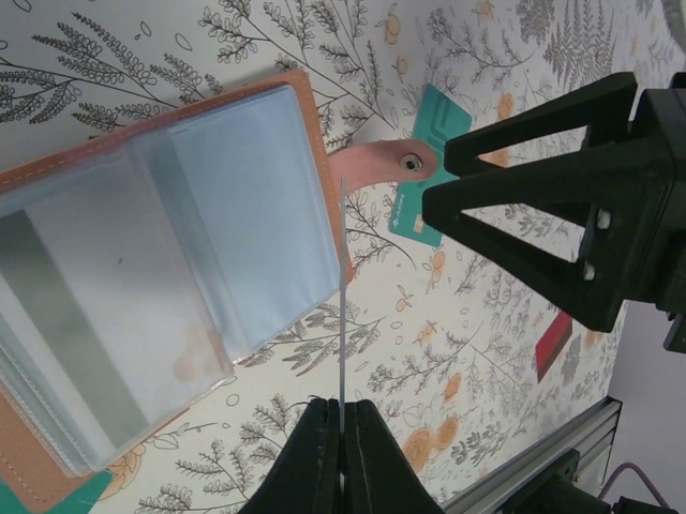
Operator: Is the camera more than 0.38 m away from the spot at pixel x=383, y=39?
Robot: No
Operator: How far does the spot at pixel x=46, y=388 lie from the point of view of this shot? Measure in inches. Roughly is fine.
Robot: 5 in
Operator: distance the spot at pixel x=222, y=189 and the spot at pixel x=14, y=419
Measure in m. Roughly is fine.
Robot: 0.10 m
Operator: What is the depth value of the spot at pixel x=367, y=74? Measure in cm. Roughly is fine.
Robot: 22 cm
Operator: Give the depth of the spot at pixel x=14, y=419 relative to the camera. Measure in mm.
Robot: 140 mm
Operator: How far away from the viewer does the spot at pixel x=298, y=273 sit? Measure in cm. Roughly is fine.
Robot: 20 cm
